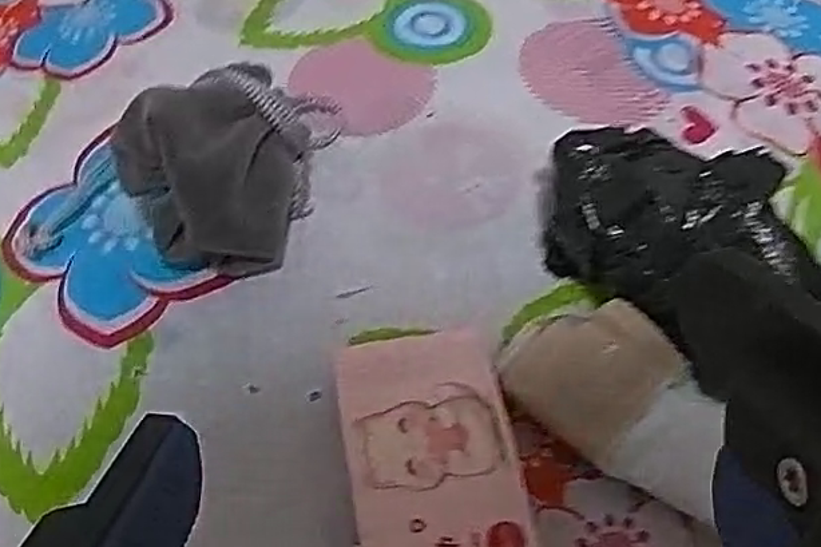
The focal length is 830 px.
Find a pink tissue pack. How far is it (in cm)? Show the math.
Pixel: (449, 511)
Edge pixels: (356, 532), (527, 490)
Apparent size = sqrt((527 - 356)^2 + (532 - 490)^2) = 176 px
True size: about 4.0 cm
Distance = focal length * true size / apparent size = 830 * 4.0 / 176 = 18.9 cm
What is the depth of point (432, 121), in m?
0.282
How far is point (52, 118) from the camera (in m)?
0.285
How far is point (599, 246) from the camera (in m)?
0.218
